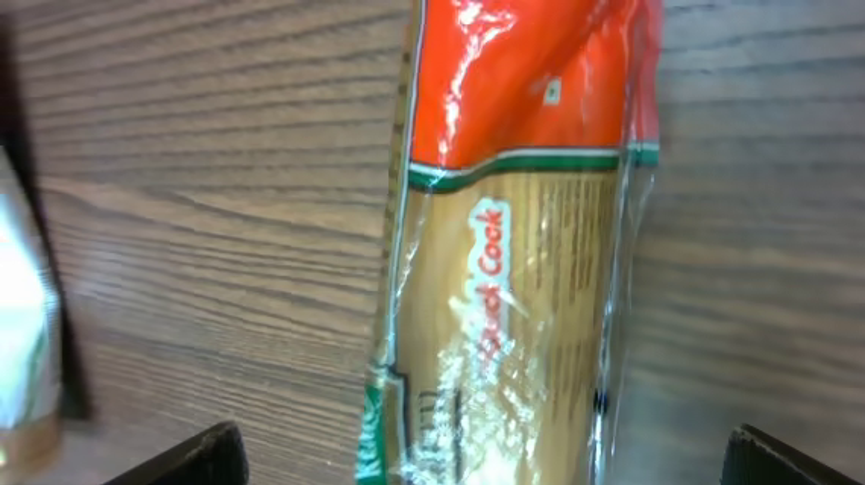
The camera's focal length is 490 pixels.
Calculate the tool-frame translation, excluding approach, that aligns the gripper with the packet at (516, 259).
0.008 m right / 0.028 m up

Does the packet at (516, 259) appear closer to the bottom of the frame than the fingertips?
no

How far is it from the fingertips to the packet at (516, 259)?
about 0.040 m

